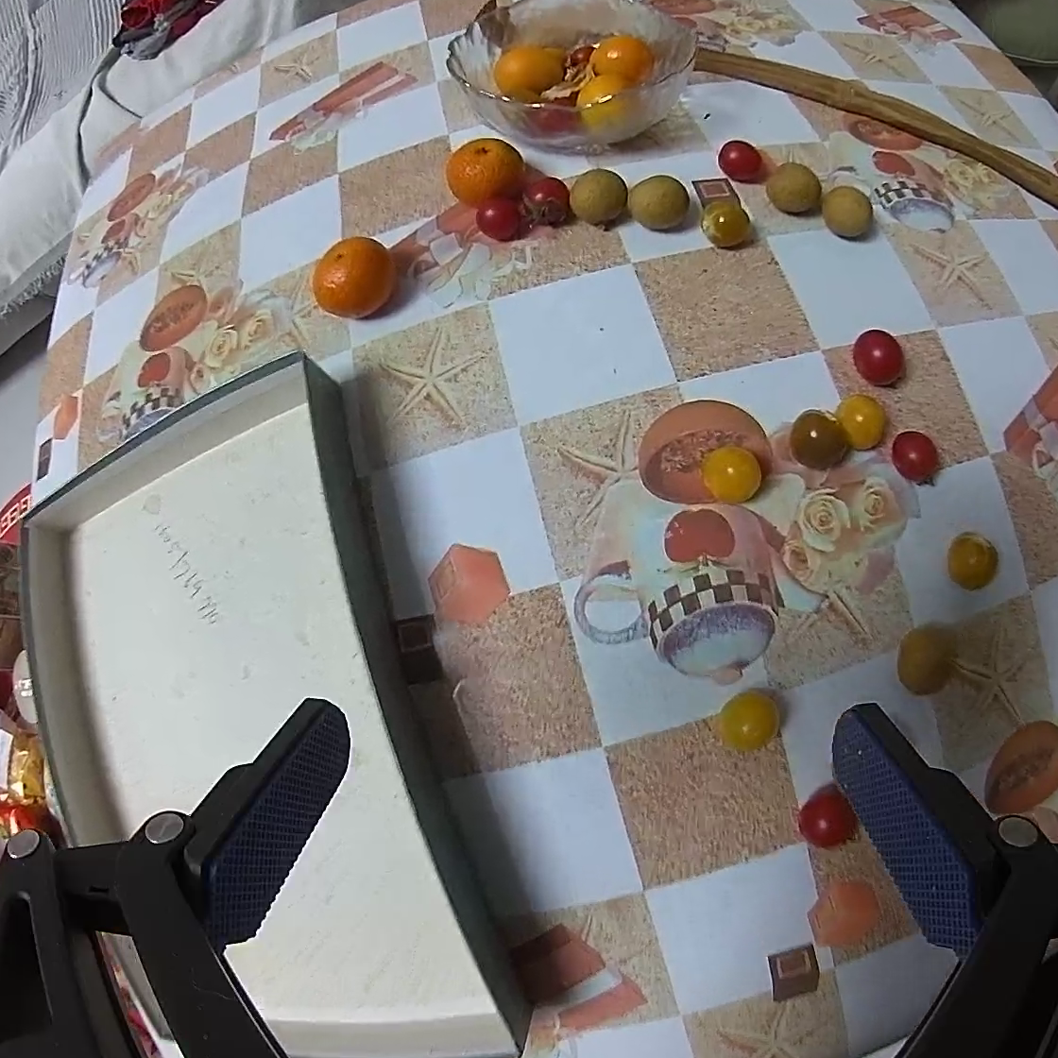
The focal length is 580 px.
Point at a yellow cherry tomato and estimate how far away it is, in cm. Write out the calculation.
Location: (731, 473)
Opposite edges: (702, 474), (761, 474)
Size in pixels = 761 - 702 = 59 px
True size: about 2.2 cm
Distance = focal length * true size / size in pixels = 580 * 2.2 / 59 = 21.6 cm
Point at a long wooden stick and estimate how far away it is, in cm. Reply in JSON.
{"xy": [842, 93], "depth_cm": 24.6}
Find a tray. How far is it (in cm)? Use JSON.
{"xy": [201, 588], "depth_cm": 22.2}
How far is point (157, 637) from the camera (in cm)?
21.9
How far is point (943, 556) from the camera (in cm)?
20.9
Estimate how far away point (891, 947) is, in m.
0.177
